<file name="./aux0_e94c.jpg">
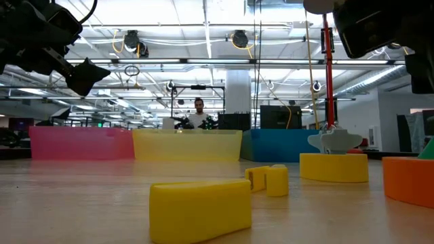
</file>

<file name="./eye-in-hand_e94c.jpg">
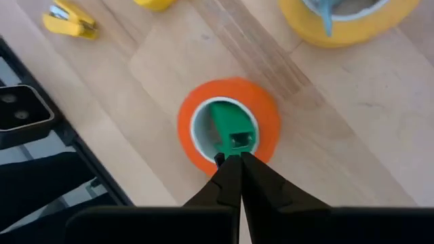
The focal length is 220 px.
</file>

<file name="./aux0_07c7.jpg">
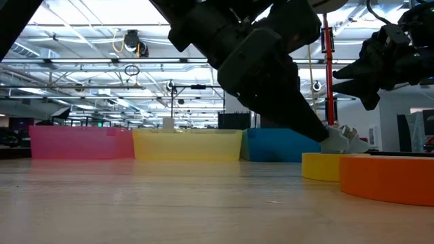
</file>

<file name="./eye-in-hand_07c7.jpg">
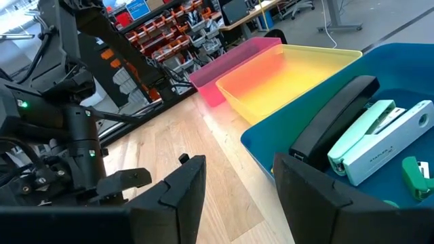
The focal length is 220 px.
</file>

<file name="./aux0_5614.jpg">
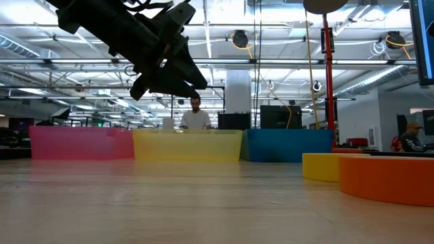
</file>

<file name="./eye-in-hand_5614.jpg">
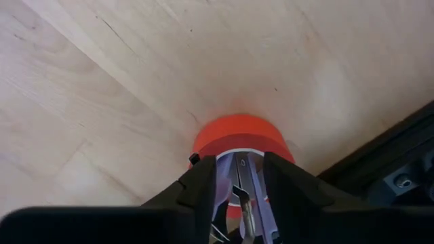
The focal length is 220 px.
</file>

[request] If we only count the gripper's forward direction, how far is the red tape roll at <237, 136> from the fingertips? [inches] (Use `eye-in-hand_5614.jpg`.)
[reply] 0.3
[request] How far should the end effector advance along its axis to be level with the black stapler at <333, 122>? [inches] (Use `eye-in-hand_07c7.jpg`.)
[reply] 5.9
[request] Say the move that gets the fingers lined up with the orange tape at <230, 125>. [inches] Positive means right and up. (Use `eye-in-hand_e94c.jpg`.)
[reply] (-0.2, 0.6)
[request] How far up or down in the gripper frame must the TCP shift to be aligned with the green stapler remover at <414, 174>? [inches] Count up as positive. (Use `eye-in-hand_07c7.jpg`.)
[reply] -2.2
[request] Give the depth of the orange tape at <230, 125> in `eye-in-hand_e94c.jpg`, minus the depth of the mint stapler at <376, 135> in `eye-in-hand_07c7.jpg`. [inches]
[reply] -4.8
